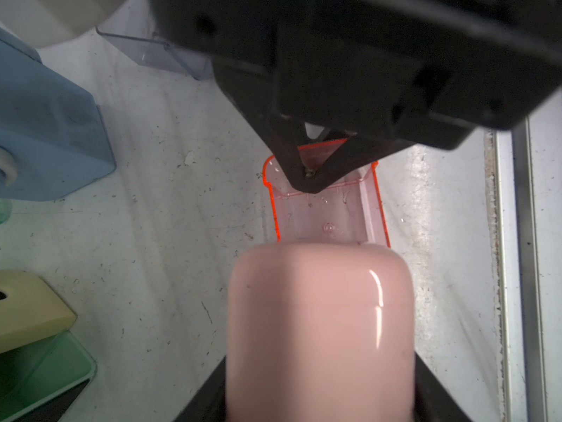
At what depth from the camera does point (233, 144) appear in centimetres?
15.0

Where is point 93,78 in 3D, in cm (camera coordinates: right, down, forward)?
(-11.9, -8.0, 17.1)

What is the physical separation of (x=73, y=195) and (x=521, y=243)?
0.267m

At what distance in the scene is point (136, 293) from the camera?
0.152 m

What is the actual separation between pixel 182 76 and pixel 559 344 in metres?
0.260

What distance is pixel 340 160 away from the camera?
10.3 cm

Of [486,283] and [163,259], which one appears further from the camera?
[163,259]

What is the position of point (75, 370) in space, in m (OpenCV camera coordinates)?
(-0.114, 0.084, 0.150)

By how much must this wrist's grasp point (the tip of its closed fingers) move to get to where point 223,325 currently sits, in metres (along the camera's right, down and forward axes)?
(-0.044, 0.010, 0.046)

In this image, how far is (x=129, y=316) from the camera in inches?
5.97

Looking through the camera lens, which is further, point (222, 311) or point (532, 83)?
point (222, 311)

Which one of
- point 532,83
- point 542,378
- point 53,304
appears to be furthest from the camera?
point 53,304

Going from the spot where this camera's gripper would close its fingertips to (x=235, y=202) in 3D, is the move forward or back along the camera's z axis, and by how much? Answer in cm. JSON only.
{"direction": "forward", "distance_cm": 5.2}

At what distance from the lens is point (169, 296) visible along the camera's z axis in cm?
14.8

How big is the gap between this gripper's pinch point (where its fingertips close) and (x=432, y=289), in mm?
76

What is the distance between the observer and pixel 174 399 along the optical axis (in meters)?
0.142

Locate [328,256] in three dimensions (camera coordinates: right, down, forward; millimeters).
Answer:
(13, 11, 59)

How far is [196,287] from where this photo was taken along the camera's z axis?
145 millimetres

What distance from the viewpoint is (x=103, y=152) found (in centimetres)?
15.2

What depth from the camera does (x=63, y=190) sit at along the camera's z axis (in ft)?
0.527

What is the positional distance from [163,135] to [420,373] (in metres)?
0.172

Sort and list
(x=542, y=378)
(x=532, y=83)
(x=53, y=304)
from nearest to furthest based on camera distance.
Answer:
(x=532, y=83) < (x=542, y=378) < (x=53, y=304)

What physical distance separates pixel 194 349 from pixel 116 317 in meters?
0.051

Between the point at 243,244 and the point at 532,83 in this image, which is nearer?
the point at 532,83

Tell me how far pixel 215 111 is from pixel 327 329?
0.139 meters

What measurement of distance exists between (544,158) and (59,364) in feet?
0.975

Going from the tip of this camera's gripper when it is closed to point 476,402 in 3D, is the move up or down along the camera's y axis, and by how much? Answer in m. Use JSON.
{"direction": "down", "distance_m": 0.043}
